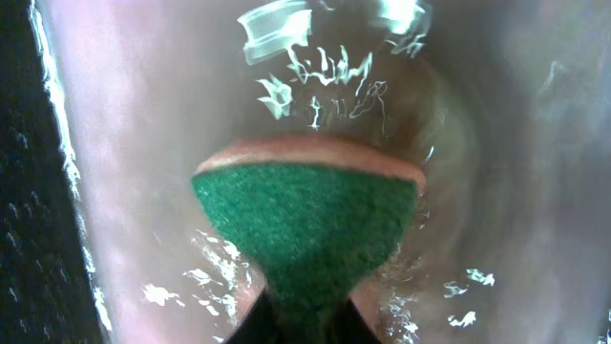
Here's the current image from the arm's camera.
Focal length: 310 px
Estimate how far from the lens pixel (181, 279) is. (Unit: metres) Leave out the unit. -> 0.112
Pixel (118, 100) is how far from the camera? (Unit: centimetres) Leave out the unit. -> 9.6
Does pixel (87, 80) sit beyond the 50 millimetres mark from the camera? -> yes
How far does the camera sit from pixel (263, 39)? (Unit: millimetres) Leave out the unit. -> 84
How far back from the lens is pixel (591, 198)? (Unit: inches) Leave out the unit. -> 3.2
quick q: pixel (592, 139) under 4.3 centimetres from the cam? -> no
